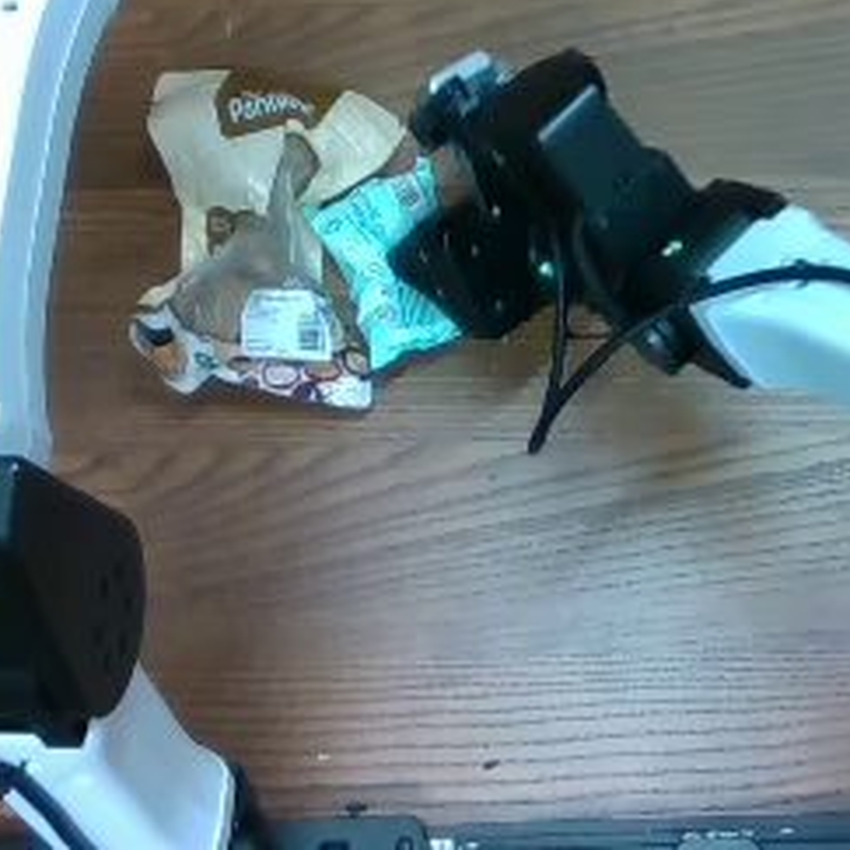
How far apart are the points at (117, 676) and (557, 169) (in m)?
0.297
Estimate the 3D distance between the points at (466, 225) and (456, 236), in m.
0.008
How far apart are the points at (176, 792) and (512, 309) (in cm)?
28.5
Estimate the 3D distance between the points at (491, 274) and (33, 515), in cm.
39.8
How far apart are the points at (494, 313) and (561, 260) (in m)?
0.058
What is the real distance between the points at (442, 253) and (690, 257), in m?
0.170
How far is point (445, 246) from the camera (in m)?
0.794
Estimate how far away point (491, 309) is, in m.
0.812
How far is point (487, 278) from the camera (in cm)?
81.1
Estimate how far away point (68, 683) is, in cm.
46.2
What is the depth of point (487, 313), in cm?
81.1
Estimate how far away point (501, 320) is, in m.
0.816
